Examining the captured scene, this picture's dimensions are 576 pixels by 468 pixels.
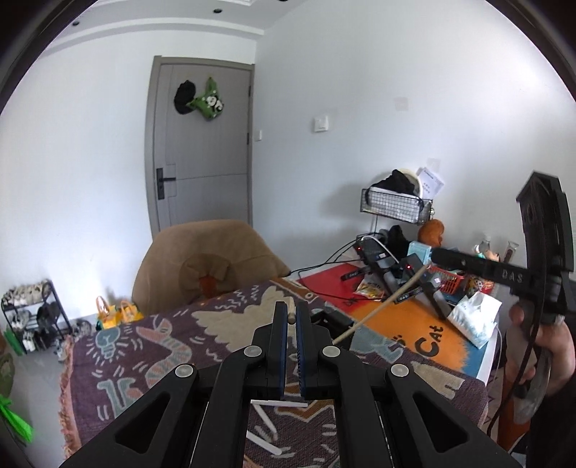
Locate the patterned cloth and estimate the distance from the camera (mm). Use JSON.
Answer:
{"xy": [143, 360], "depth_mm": 353}

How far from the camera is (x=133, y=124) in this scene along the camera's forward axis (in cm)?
108.6

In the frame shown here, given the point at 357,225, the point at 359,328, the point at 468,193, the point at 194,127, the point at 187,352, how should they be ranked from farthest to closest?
the point at 194,127 → the point at 357,225 → the point at 468,193 → the point at 359,328 → the point at 187,352

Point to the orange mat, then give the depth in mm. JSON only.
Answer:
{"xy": [396, 324], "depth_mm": 506}

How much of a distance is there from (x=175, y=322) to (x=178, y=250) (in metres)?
0.313

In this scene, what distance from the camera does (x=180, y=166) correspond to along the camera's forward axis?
4.702 ft

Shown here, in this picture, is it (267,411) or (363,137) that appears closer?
(267,411)

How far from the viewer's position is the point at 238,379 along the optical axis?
6.2cm

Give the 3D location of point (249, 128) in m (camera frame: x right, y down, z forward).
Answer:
(-0.344, -1.031, 1.658)

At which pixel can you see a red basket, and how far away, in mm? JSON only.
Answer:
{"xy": [449, 284], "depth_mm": 607}

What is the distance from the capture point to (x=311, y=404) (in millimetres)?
306

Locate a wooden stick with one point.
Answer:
(289, 316)

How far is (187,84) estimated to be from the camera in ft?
3.844

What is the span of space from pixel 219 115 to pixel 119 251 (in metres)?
1.308

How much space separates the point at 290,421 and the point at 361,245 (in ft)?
1.704

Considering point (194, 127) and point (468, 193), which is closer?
point (468, 193)

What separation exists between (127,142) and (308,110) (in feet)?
4.130

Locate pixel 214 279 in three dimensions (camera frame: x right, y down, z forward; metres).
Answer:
(-0.273, 0.104, 0.767)

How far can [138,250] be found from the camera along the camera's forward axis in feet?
4.645

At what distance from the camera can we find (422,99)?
2.018 ft

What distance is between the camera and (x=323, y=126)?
1.059 m
